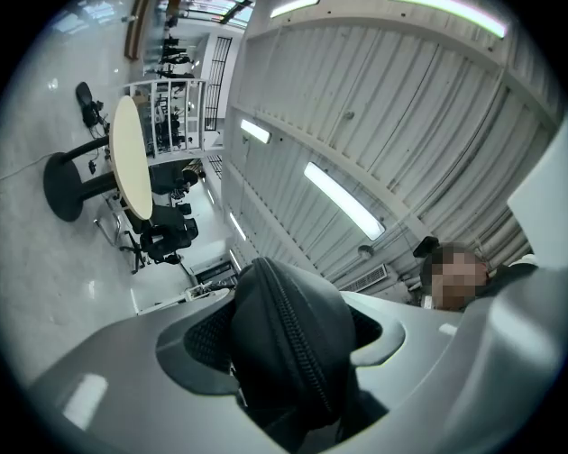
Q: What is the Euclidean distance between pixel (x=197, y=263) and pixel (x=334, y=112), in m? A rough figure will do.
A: 7.87 m.
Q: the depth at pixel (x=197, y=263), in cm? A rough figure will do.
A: 629 cm.
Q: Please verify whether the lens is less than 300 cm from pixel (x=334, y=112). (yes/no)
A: Yes.
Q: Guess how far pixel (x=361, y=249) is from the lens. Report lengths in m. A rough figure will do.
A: 1.76 m.
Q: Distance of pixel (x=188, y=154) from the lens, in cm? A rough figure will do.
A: 330 cm.
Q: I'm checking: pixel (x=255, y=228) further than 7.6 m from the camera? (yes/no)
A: No.
